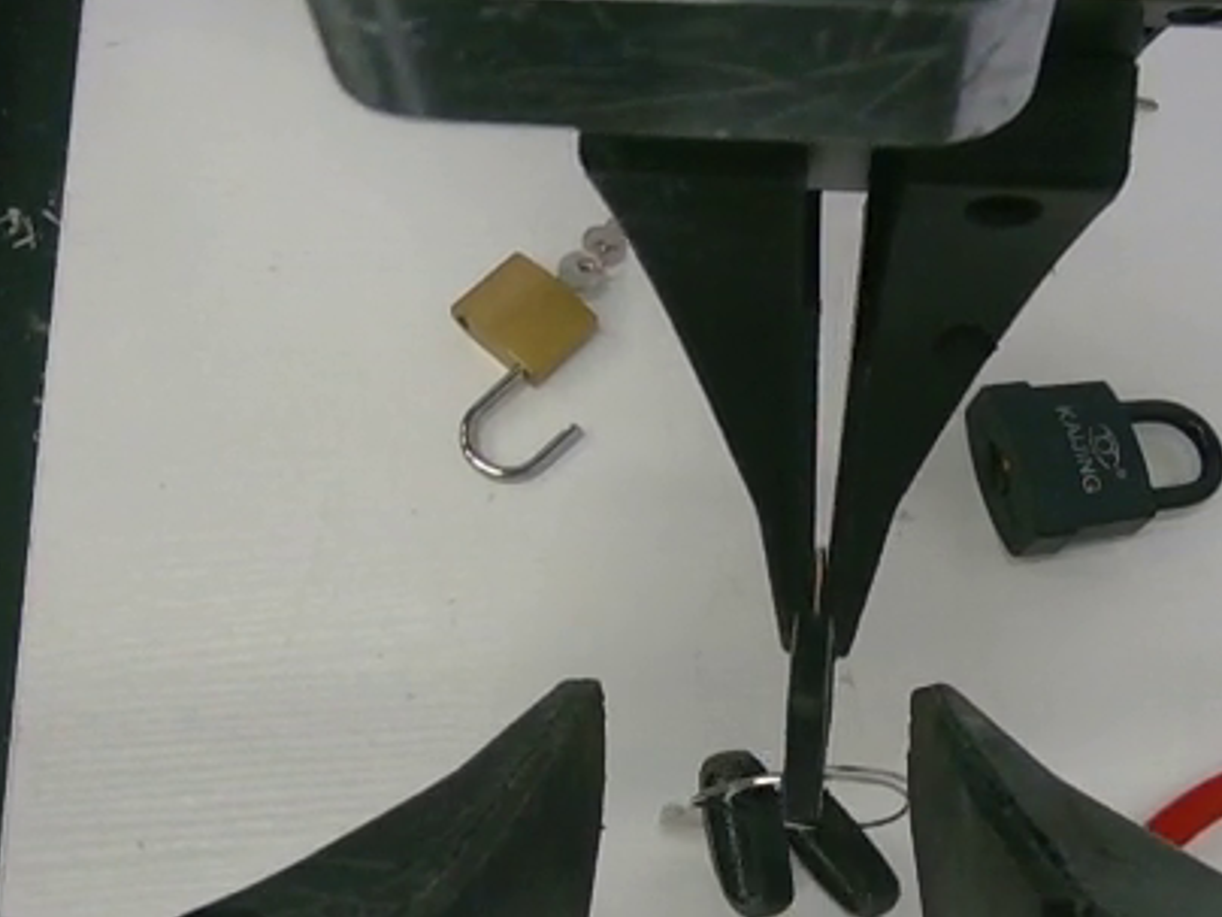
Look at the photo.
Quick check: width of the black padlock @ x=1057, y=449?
Best guess: 0.052 metres.
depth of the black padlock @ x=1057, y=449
Roughly 0.382 metres from the viewpoint.
